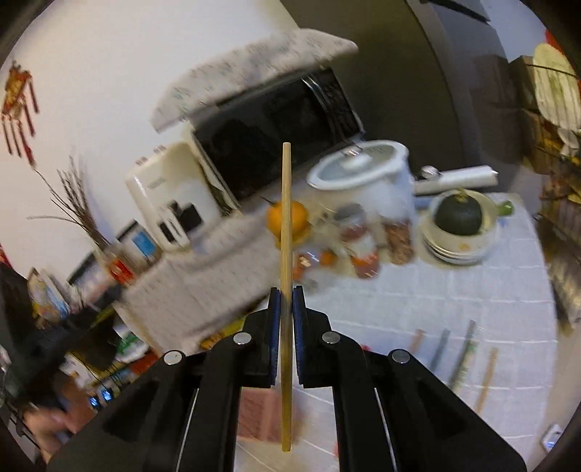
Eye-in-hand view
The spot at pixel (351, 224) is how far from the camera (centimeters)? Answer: 36.6 centimeters.
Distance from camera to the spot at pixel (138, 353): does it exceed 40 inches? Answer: No.
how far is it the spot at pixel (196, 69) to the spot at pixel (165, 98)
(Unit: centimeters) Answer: 11.3 centimeters.
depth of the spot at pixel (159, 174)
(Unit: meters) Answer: 0.522 meters.
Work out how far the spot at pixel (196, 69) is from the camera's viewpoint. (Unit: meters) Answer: 0.395 meters.
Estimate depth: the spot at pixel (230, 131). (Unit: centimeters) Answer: 49.5 centimeters.
